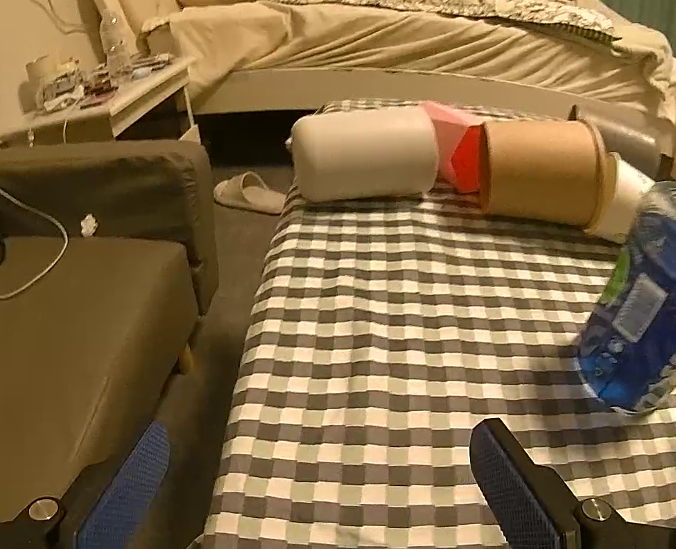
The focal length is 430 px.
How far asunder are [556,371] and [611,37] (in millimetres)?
1307

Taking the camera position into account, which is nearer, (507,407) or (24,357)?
(507,407)

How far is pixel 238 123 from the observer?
1.503m

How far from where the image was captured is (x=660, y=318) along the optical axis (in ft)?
0.493

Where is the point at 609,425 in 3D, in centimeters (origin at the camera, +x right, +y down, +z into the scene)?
(14.4, 7.6, 18.1)

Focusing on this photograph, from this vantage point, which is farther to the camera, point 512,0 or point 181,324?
point 512,0

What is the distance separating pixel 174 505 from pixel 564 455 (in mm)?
586

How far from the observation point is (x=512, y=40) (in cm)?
106.8

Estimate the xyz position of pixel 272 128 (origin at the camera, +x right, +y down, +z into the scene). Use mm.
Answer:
(-236, -543, 1506)

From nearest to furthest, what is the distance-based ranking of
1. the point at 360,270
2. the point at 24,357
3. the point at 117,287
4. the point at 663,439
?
the point at 663,439 < the point at 360,270 < the point at 24,357 < the point at 117,287

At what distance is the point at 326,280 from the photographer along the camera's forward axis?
26.3 centimetres

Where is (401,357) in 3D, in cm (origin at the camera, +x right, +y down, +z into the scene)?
(3.3, 4.3, 21.8)

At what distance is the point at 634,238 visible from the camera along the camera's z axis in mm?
163

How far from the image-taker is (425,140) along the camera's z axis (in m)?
0.299

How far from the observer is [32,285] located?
0.569 m

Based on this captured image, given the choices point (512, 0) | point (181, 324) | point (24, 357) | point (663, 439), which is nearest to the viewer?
point (663, 439)

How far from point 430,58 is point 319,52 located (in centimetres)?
33.2

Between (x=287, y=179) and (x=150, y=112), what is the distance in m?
0.478

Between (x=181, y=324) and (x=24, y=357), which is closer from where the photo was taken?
(x=24, y=357)

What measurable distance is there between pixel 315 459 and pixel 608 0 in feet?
10.628

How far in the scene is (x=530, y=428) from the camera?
0.184 meters

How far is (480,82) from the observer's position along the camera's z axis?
1135mm

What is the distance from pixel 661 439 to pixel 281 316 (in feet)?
0.755
